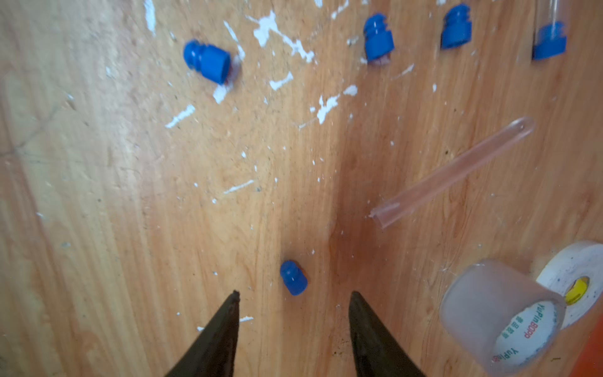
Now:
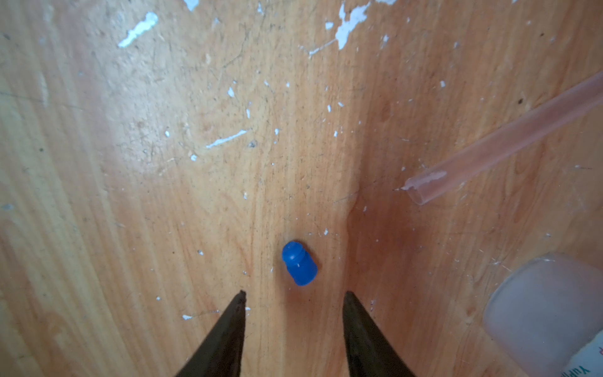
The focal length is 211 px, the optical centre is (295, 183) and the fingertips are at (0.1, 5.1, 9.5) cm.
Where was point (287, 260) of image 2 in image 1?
[284, 275]
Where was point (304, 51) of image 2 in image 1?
[295, 125]
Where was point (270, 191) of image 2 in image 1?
[270, 223]
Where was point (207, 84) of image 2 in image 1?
[227, 150]
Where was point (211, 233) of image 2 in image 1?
[224, 257]
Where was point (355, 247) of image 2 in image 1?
[335, 262]
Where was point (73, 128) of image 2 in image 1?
[125, 184]
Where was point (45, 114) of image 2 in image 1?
[106, 175]
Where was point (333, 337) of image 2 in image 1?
[321, 339]
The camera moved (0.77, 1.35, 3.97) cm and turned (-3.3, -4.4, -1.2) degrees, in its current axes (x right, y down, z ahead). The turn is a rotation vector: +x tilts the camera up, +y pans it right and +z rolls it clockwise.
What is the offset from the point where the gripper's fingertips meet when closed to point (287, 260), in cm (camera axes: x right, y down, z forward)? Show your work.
In image 1: (284, 275)
Lens distortion: small
Without the rotation = (284, 275) rotated by (3.3, 4.4, 1.2) degrees = (299, 261)
Shift in x = 299 - 287 = 12 px
Pixels from centre = 299 - 295 = 4 px
Depth = (focal length * move right - pixels from centre * move ahead) / shift = (211 * 0.77 - 4 * 3.97) / 12 = (162.47 - 15.88) / 12 = 146.59 / 12 = 12.2 cm
Right of the camera: about -0.5 cm
Down from the camera: about 4.1 cm
Offset = (right, down, depth) - fingertips = (-0.5, 4.1, 12.2) - (0.1, 5.1, 9.5) = (-0.6, -1.0, 2.7) cm
Between the fingers? no
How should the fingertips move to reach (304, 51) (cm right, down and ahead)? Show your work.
In image 1: (295, 125)
Lens distortion: small
Without the rotation = (295, 125) rotated by (3.3, 4.4, 1.2) degrees = (313, 112)
Shift in y = 112 - 51 = 61 px
Pixels from centre = 112 - 183 = -71 px
Depth = (focal length * move down - pixels from centre * move ahead) / shift = (211 * 1.35 - (-71) * 3.97) / 61 = (284.85 - (-281.87)) / 61 = 566.72 / 61 = 9.3 cm
Right of the camera: about 0.4 cm
Down from the camera: about -5.5 cm
Offset = (right, down, depth) - fingertips = (0.4, -5.5, 9.3) - (0.1, 5.1, 9.5) = (0.3, -10.6, -0.2) cm
Between the fingers? no
